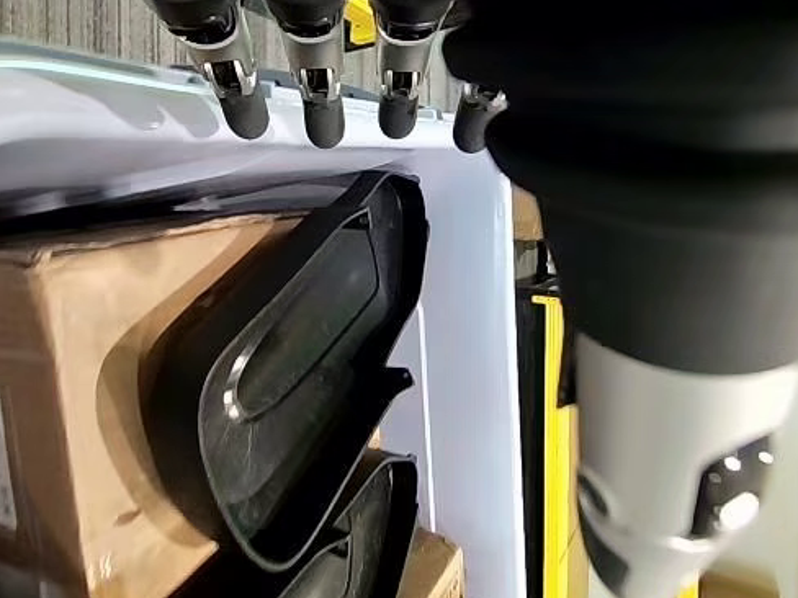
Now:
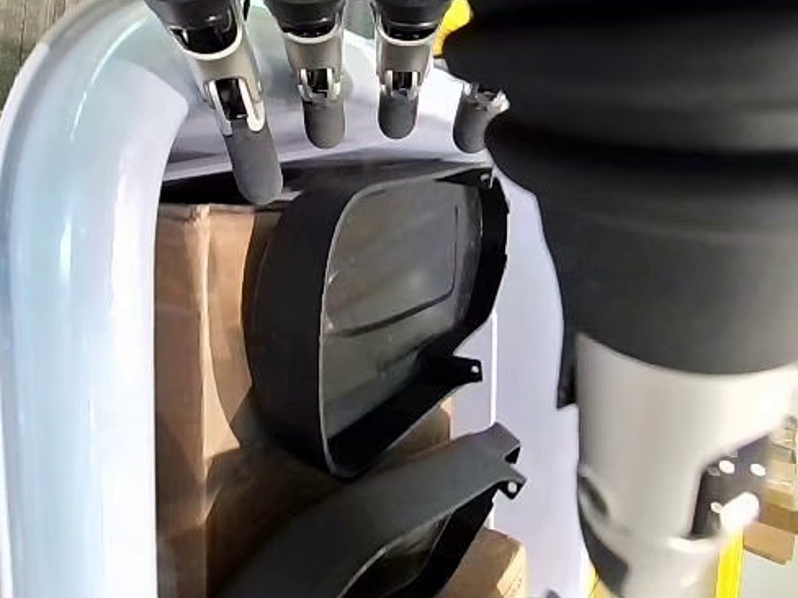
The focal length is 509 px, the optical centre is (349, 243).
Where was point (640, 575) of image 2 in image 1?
on the gripper
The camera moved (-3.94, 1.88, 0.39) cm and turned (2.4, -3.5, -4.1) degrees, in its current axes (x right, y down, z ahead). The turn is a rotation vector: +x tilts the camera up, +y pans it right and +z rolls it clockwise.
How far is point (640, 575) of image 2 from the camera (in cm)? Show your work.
Match in image 1: it moves with the camera, so can't triangulate
Estimated depth ≈ 7.0 cm
